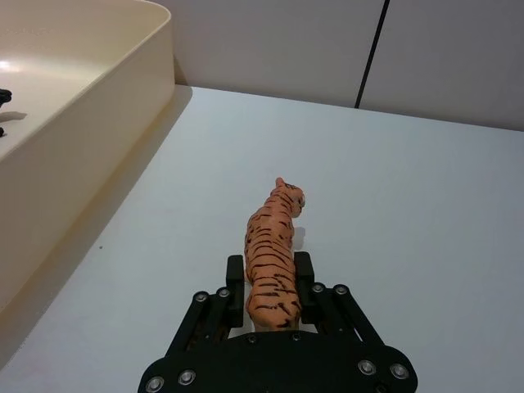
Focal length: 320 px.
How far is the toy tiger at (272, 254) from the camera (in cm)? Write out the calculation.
Real size ≈ 2.5 cm
Opposite edges: (244, 254), (293, 255)
Apparent size = sqrt((293 - 244)^2 + (255 - 254)^2) = 49 px
Distance = focal length * real size / apparent size = 320 * 2.5 / 49 = 16.3 cm
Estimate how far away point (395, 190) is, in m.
0.279
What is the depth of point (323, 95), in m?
0.371
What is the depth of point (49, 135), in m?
0.168
